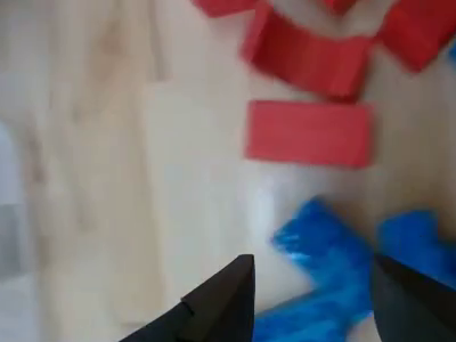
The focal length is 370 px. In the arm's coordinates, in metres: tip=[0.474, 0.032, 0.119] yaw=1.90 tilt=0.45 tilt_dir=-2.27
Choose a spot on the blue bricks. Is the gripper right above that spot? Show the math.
Blue bricks: pixel (333, 284)
Where the gripper would land: (337, 250)
Offset right in the image ≈ -0.003 m
Offset up in the image ≈ -0.018 m
Image right, in the arm's axes = (cos(yaw), sin(yaw)) = (cos(1.90), sin(1.90)) = (-0.323, 0.946)
Image up, in the arm's axes = (-sin(yaw), cos(yaw)) = (-0.946, -0.323)
Move = offset right * image right + offset up * image up = -0.003 * (-0.323, 0.946) + (-0.018) * (-0.946, -0.323) = (0.018, 0.003) m
New position = tip + move = (0.474, 0.032) + (0.018, 0.003) = (0.492, 0.035) m
Length of the move = sqrt(0.018^2 + 0.003^2) = 0.018 m
Lined up (within 0.02 m)? 0.018 < 0.02, so yes
